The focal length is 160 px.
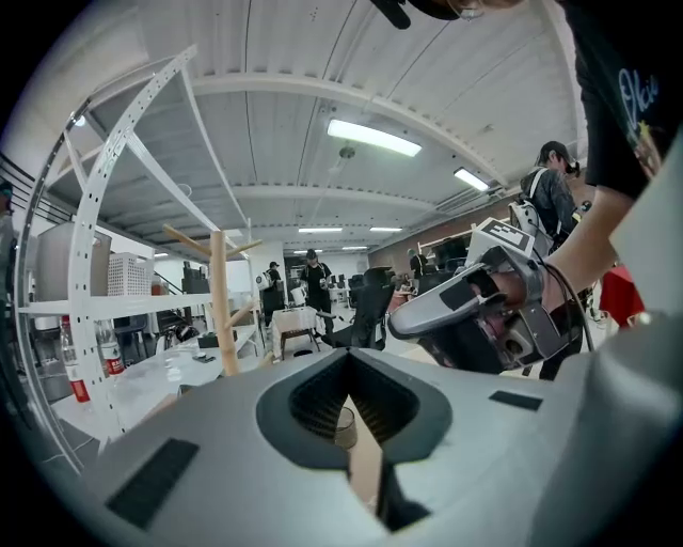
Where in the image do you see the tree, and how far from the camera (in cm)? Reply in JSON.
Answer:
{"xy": [220, 311], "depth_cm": 17.0}

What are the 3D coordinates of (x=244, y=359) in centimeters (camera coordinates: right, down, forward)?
(-128.3, 116.3, 173.8)

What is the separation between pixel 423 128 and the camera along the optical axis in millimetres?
1451

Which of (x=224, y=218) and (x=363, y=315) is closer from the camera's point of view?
(x=363, y=315)

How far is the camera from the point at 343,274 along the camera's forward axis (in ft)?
16.515

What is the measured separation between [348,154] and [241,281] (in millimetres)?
4451

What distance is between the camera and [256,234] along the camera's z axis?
431.6 centimetres

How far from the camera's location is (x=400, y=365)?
77 millimetres

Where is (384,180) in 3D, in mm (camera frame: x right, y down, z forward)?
(800, -1775, 2902)

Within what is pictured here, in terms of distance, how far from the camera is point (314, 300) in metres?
2.528

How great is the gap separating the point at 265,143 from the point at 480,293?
254.9 cm

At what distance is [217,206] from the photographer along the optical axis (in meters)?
1.238

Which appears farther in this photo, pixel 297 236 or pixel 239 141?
pixel 297 236

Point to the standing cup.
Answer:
(344, 425)

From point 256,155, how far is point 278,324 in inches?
93.41

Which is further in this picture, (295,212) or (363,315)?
(295,212)

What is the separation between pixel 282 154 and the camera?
192.8cm

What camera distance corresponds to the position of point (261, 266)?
15.175 feet

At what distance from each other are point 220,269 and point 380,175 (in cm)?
323.4
